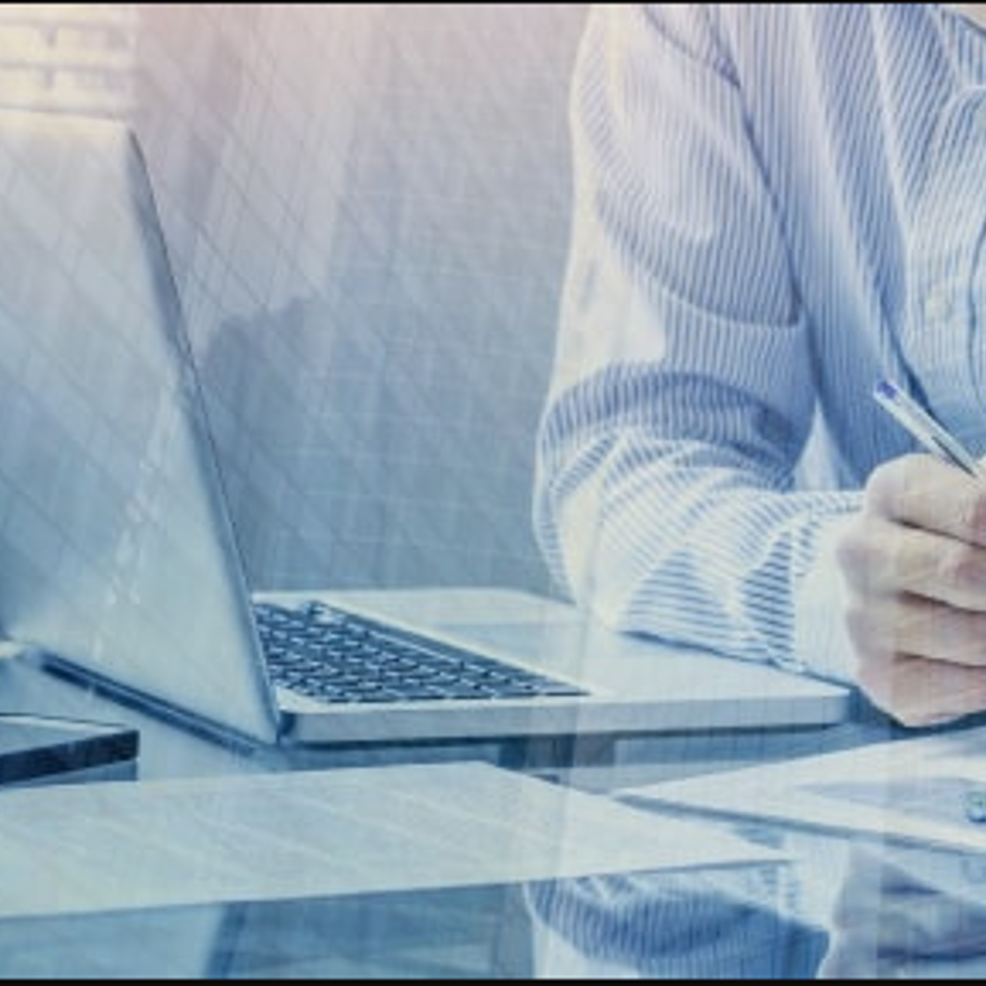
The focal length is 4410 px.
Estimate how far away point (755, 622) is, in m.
1.62
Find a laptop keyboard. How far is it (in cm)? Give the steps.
Position in the image: (383, 663)
Edges: (257, 636), (581, 694)
Span in pixels = sqrt((581 - 257)^2 + (694 - 636)^2) = 329 px
Physical span ≈ 12.2 cm
Depth = focal length * physical span / span in pixels = 4410 * 12.2 / 329 = 163.5 cm
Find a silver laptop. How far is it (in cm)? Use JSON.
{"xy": [151, 486], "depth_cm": 156.3}
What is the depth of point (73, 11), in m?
1.91
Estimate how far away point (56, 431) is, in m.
1.60
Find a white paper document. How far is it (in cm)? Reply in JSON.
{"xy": [226, 837], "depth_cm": 139.8}
